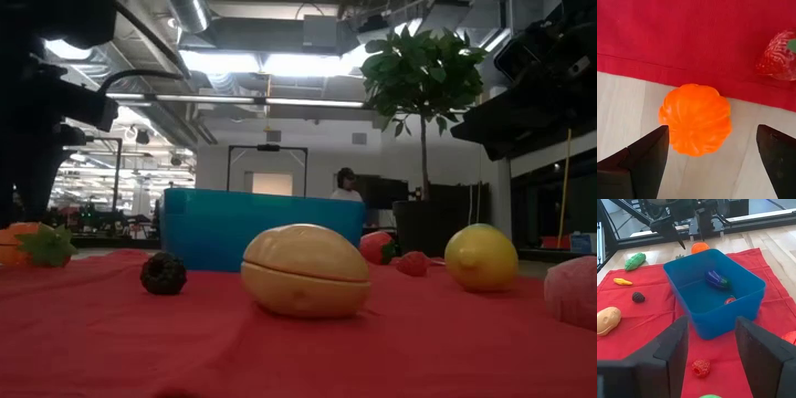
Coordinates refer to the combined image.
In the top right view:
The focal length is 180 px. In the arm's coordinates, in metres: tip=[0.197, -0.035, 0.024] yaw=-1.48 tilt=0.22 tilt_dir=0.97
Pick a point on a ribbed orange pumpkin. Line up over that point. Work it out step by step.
Ribbed orange pumpkin: at (695, 119)
Spot straight below the gripper: (708, 132)
Error right in the picture ≈ -0.008 m
Error up in the picture ≈ 0.008 m
Picture right, in the arm's axes = (cos(yaw), sin(yaw)) = (cos(-1.48), sin(-1.48)) = (0.091, -0.996)
Picture up, in the arm's axes = (-sin(yaw), cos(yaw)) = (0.996, 0.091)
Move = error right × picture right + error up × picture up = -0.008 × (0.091, -0.996) + 0.008 × (0.996, 0.091) = (0.007, 0.009) m
Target = tip + move = (0.197, -0.035) + (0.007, 0.009) = (0.204, -0.026) m
Distance to move = √(0.007² + 0.009²) = 0.011 m
Already lined up (within 0.02 m)? 0.011 < 0.02, so yes
